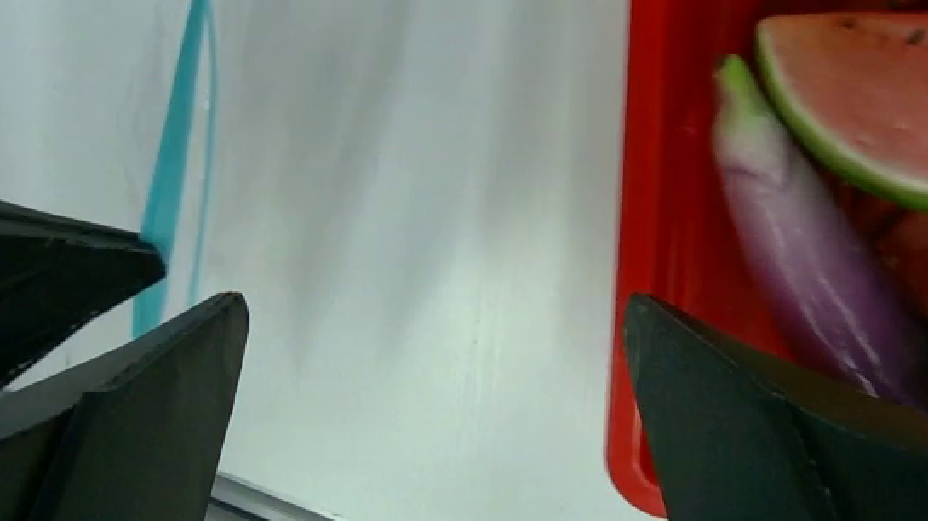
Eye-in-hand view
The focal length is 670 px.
Suppose a sheet of paper hides the photo's left half. Would most of the eggplant be hidden?
[1] no
[2] yes
=> 1
Suppose a fan blew on the red tray at (646, 147) from the side that faces the centre of the picture. Which way would it get pushed, right or left?
[1] left
[2] right
=> 2
